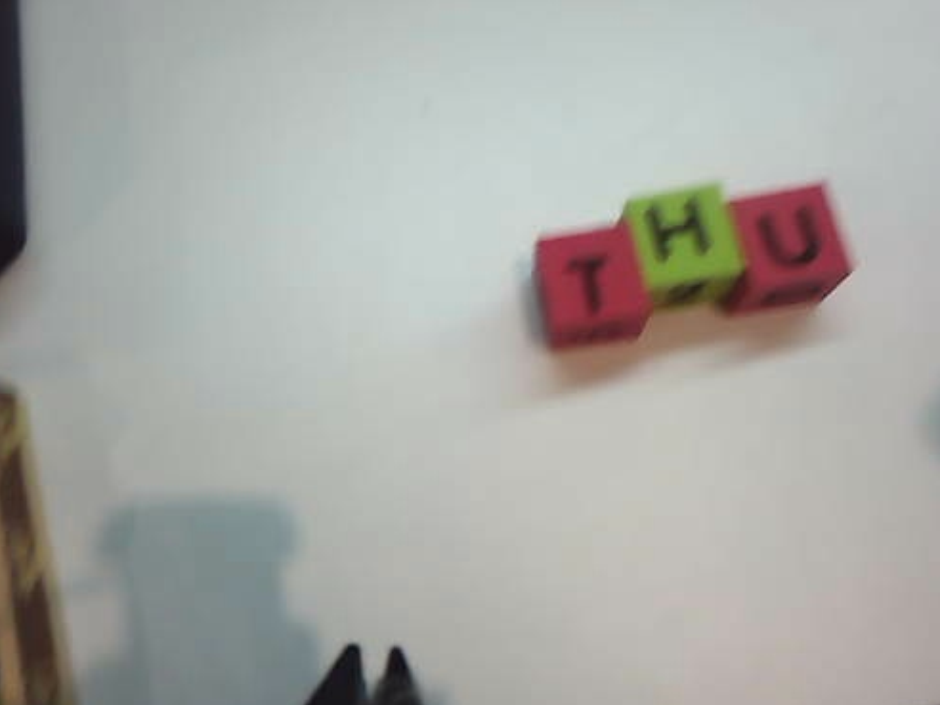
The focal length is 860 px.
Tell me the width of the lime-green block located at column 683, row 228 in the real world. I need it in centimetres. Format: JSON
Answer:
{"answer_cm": 5}
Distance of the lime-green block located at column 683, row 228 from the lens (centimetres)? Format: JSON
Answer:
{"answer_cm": 44}
